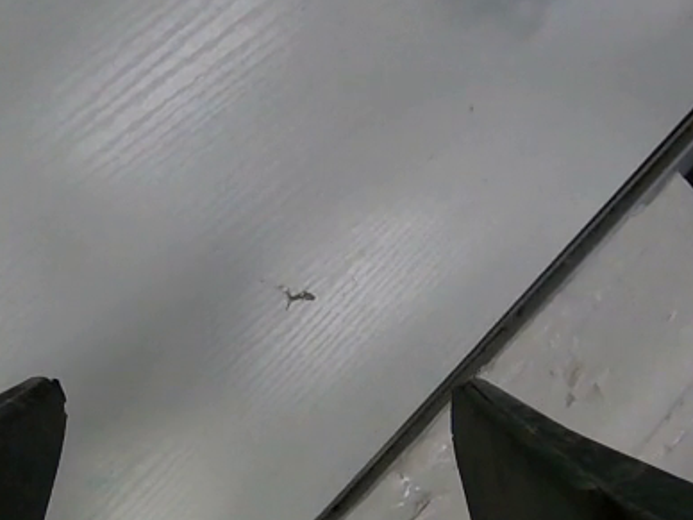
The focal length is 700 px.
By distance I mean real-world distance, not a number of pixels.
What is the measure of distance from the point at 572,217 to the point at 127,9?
0.707 ft

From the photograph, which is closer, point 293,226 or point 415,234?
point 293,226

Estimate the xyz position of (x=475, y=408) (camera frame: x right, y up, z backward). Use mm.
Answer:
(24, -28, -133)

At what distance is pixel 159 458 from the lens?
10.06 inches

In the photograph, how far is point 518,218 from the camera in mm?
327

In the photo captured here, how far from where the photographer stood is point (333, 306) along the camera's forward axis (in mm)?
288

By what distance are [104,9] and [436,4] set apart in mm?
143

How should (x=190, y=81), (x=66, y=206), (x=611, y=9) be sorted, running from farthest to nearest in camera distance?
(x=611, y=9), (x=190, y=81), (x=66, y=206)

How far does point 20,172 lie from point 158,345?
3.16 inches

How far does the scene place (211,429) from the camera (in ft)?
0.867

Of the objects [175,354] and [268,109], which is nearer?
[175,354]

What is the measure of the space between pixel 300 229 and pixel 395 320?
5.6 centimetres

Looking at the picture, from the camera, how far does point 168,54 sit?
27.0 centimetres

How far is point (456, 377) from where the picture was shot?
1.011ft

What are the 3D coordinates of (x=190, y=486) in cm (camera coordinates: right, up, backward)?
(-6.0, -8.7, -25.9)

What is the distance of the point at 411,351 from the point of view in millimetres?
300

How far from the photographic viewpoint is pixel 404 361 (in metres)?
0.299

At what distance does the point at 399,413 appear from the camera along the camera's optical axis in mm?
296

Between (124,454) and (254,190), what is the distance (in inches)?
4.48

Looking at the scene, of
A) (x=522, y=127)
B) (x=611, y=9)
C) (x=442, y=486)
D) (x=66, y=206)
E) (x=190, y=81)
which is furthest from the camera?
(x=611, y=9)

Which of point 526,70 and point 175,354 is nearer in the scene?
point 175,354

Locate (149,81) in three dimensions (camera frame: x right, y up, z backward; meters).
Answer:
(-0.076, 0.068, -0.266)
